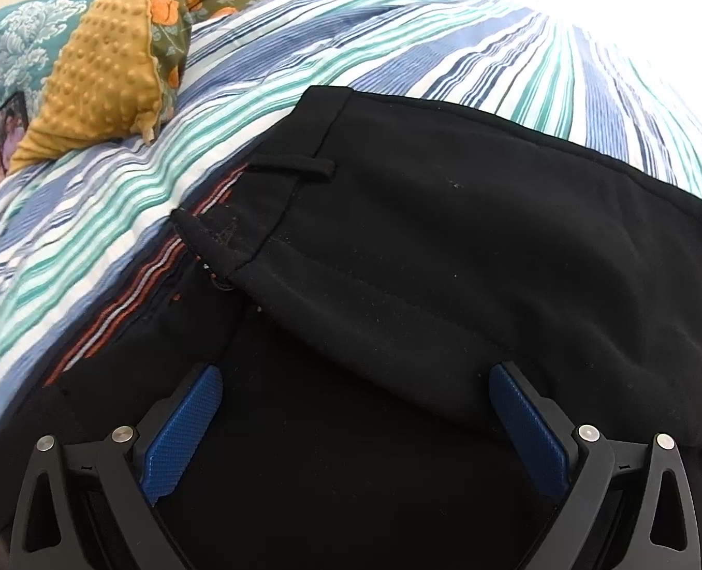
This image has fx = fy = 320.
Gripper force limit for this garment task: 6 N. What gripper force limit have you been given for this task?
The gripper force limit is 6 N.

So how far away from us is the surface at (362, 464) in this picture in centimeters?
9.6 cm

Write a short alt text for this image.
Black trousers on a striped bed cover, seen between two blue-padded gripper fingers.

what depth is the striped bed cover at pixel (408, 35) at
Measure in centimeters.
29.8 cm

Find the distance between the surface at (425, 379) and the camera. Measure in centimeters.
10.5 cm

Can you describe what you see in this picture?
A pair of black trousers with its waistband and fly open lies on a blue, green and white striped bed cover, with patterned and mustard-coloured fabric at the top left and my two blue-padded gripper fingers at the bottom.

